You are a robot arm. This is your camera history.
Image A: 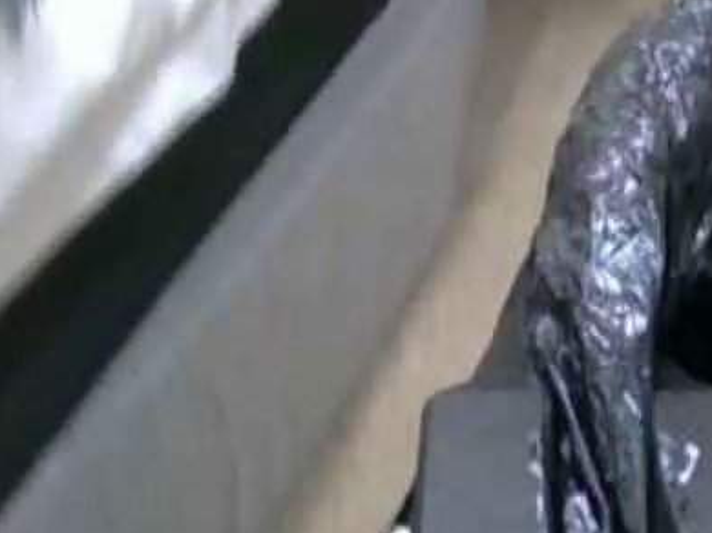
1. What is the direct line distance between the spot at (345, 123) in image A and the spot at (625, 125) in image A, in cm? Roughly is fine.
59
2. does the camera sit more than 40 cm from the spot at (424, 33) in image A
yes
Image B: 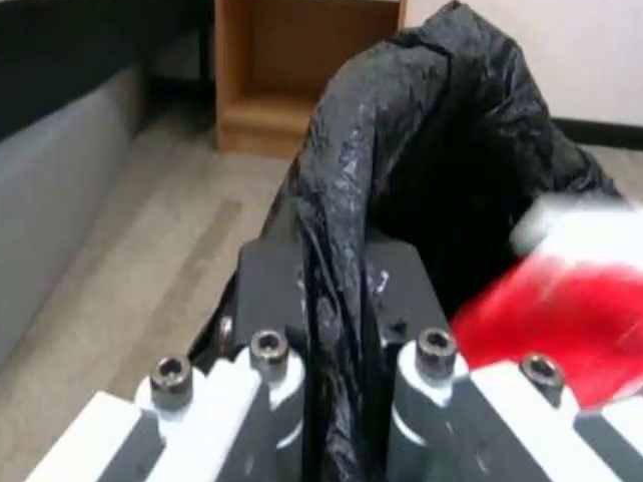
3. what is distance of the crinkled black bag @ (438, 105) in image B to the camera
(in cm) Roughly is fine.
17
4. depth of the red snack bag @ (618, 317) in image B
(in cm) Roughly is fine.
15
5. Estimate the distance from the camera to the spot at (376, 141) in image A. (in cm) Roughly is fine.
77
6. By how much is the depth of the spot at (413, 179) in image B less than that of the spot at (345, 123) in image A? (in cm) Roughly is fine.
56
